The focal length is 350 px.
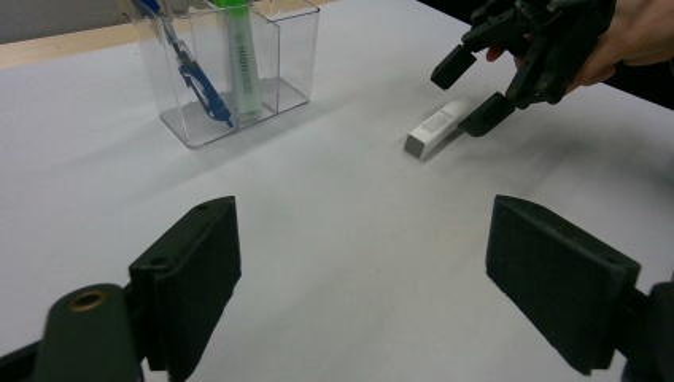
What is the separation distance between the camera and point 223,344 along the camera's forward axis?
6.99 inches

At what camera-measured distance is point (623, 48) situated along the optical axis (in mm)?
261

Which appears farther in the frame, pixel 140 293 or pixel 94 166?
pixel 94 166

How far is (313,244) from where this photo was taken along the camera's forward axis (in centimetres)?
22.7

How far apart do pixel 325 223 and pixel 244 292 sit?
7.1cm

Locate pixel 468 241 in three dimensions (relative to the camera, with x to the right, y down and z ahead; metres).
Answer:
(0.094, 0.036, 0.246)

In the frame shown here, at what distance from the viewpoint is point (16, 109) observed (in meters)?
0.276

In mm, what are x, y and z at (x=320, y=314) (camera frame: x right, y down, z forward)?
(-9, 70, 196)

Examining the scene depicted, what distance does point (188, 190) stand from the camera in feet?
0.798

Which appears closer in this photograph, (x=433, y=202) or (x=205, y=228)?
(x=205, y=228)

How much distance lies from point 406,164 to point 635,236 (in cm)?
19.0

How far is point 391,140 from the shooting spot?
31.4 centimetres

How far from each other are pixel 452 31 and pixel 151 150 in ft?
1.509

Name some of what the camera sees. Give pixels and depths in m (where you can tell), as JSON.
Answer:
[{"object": "clear holder", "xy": [239, 72]}, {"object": "white tube", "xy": [436, 126], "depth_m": 0.302}]

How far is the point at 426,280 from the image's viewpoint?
220 millimetres

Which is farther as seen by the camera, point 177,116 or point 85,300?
point 177,116

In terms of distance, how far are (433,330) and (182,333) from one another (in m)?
0.166

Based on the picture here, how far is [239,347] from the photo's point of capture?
178mm
